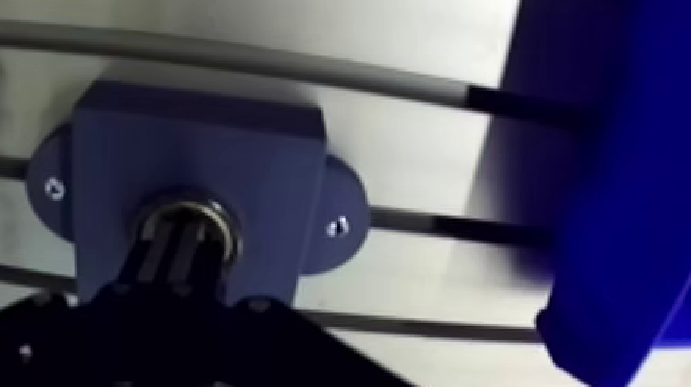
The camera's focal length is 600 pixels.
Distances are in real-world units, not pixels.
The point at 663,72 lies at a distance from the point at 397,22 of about 8.5 centimetres.
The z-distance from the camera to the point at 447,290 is 23.5 centimetres.
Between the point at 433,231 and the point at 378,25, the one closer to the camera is the point at 378,25.
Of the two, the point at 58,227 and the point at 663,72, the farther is the point at 58,227.
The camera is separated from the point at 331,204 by 19.9 centimetres.
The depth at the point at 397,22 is 17.9 centimetres.
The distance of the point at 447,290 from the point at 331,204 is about 6.7 centimetres.
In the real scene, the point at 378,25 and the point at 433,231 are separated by 8.2 centimetres, point to point.
